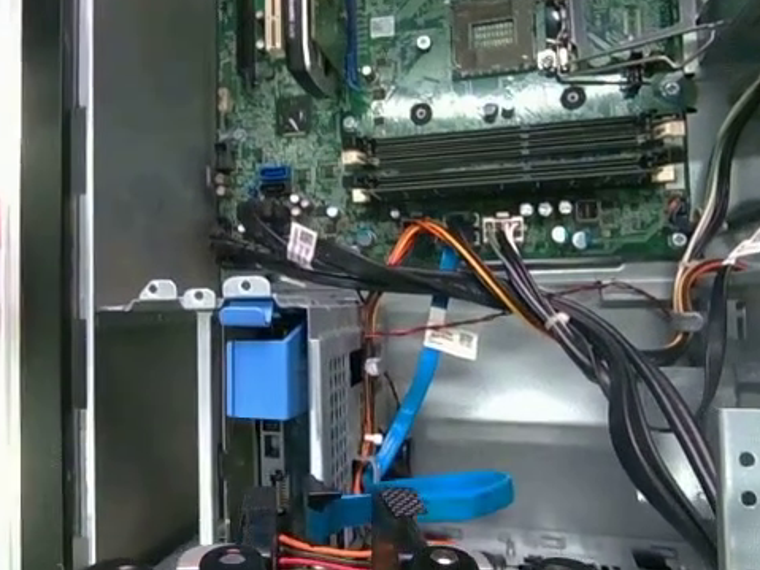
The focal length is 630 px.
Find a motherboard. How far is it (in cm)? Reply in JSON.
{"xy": [460, 54], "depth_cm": 33.3}
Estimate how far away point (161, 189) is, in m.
0.300
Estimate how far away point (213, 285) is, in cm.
37.0
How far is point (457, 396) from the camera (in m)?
0.347
